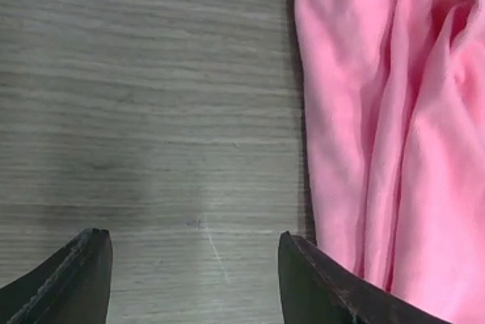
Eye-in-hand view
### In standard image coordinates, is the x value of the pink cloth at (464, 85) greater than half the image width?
yes

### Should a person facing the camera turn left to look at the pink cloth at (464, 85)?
yes

